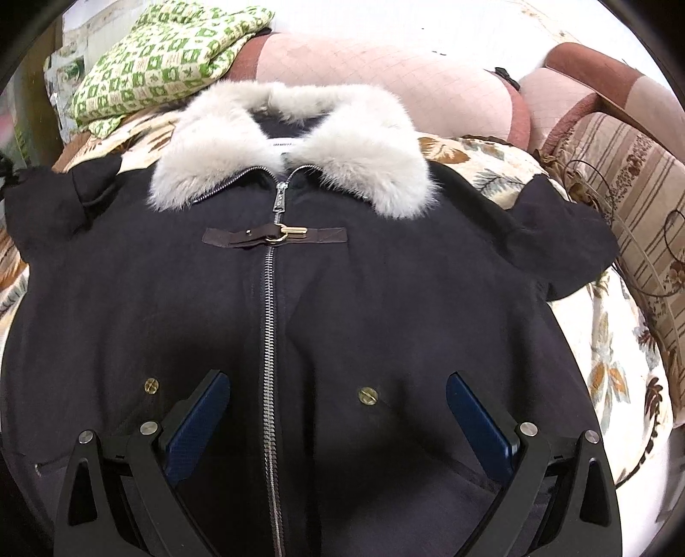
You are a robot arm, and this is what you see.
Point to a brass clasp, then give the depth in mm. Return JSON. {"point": [274, 235], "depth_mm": 214}
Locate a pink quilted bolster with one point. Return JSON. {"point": [385, 72]}
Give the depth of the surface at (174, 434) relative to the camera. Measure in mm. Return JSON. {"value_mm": 64}
